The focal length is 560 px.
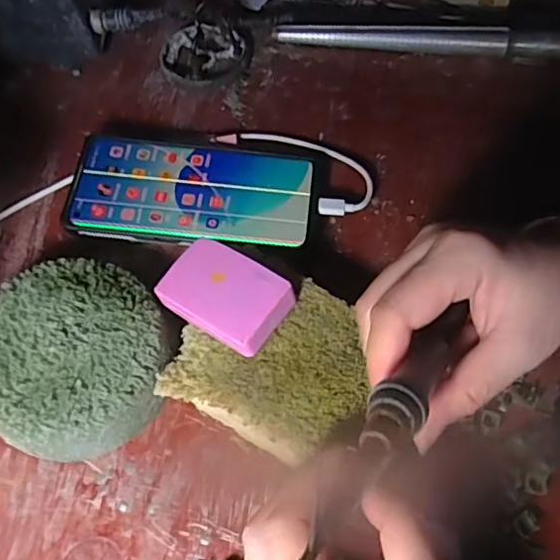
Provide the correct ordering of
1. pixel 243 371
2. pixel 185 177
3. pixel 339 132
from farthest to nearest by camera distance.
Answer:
pixel 339 132, pixel 185 177, pixel 243 371

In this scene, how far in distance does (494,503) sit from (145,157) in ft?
0.985

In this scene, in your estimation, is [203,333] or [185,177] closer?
[203,333]

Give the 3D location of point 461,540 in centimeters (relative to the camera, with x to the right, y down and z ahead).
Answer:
(9.5, 13.4, 28.6)

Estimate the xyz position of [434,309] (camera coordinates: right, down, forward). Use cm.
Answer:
(6.6, 1.2, 23.1)

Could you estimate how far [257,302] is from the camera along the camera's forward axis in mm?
294

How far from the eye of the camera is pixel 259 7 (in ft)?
1.563

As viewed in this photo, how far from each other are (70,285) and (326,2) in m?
0.327

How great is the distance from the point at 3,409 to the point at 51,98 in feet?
0.823

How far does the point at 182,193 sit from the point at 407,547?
248 millimetres

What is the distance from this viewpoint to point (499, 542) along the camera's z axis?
0.940 feet

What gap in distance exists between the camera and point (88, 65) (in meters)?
0.444

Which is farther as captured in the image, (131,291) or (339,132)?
(339,132)

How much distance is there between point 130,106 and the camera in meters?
0.428

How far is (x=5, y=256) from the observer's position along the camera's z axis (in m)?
0.380

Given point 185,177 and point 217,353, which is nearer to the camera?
point 217,353

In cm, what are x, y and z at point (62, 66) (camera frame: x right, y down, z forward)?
(-16.7, -16.7, 44.5)

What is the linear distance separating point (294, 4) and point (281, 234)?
23.4cm

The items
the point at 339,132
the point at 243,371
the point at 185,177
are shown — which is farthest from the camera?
the point at 339,132

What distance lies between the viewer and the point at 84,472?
31.8cm

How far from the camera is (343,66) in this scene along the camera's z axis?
449 mm

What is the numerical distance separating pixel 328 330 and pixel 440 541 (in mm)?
122

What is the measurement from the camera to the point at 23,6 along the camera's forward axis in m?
0.393
